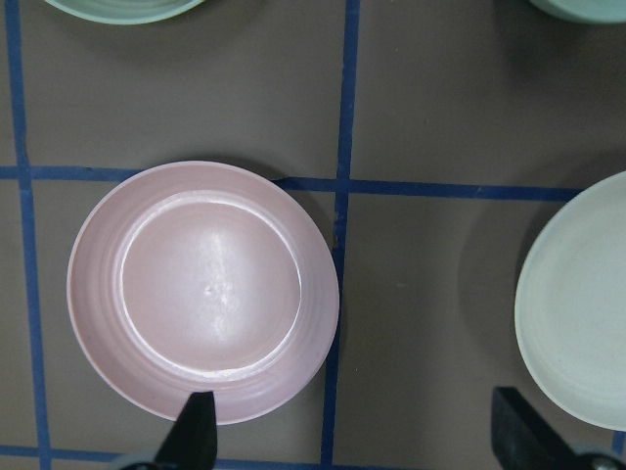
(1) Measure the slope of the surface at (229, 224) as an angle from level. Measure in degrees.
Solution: ~4°.
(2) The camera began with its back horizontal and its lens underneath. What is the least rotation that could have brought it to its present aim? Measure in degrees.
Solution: ~11°.
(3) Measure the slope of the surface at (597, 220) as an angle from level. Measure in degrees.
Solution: ~20°.
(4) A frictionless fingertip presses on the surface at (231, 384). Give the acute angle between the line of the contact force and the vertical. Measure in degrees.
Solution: ~23°.
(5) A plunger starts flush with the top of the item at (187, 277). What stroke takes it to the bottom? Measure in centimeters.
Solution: ~2.0 centimetres.
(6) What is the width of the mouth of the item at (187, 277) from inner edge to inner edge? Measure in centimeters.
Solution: ~19.4 centimetres.
